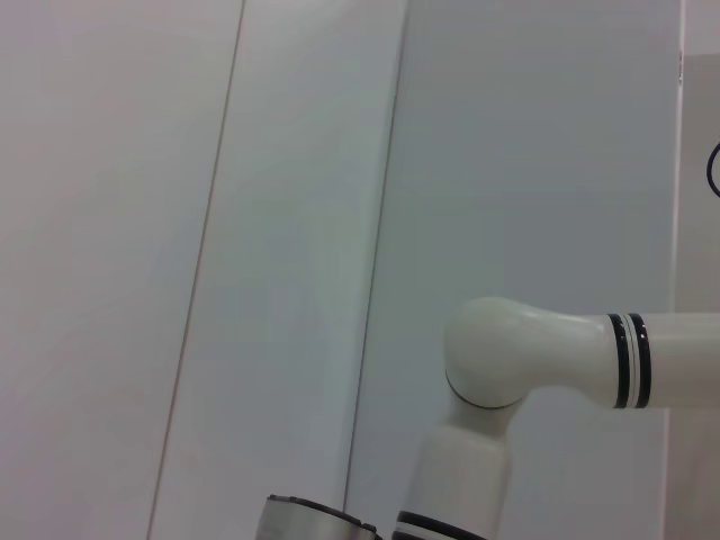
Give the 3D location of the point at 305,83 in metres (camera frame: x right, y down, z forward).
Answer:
(-0.051, -0.206, 0.746)

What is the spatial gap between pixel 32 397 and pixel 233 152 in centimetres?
28.5

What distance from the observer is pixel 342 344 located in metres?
0.833

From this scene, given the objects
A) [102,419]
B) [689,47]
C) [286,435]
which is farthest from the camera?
[689,47]

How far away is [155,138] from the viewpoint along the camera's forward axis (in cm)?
54.4

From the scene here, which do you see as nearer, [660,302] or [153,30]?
[153,30]

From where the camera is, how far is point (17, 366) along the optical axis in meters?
0.439

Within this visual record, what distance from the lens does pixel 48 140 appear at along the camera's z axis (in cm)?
45.5

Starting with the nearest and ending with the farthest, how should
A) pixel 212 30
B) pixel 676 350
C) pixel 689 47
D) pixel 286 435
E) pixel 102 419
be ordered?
pixel 676 350, pixel 102 419, pixel 212 30, pixel 286 435, pixel 689 47

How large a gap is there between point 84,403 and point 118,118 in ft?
0.682

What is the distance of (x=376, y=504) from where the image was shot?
82.7 centimetres

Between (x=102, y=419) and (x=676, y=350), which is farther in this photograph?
(x=102, y=419)

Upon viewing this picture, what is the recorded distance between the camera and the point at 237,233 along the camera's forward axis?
0.644 meters

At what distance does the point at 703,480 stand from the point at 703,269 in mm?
462

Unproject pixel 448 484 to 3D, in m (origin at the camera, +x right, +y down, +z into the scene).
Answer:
(0.062, 0.138, 0.450)

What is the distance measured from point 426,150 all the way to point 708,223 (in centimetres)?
96.8

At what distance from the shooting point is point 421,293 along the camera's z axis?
87.0 cm

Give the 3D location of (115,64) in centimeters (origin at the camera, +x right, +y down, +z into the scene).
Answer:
(-17.3, -15.3, 50.5)

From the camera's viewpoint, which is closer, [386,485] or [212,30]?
[212,30]

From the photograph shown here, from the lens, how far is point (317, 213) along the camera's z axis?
2.544 ft

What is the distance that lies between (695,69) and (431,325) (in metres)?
1.208

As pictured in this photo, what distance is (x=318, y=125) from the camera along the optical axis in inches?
30.45

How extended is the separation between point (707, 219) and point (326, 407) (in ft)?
3.856
